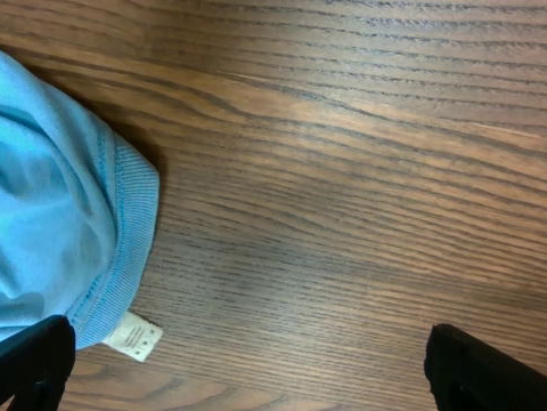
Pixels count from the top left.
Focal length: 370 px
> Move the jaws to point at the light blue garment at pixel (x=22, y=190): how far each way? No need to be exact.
10 cm left, 1 cm up
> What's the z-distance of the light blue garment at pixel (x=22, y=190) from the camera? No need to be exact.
about 16 cm
